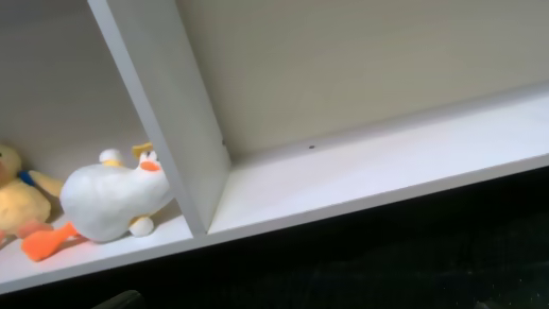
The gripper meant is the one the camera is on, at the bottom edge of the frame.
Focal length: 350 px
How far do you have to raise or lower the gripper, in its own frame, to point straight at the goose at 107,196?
Shift 8.0cm down.
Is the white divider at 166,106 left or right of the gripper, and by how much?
12.9cm left, roughly.
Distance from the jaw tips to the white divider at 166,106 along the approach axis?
Something like 21.9cm.
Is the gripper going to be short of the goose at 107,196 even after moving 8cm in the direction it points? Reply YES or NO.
YES.
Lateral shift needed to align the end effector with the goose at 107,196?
It's 19.4cm left.
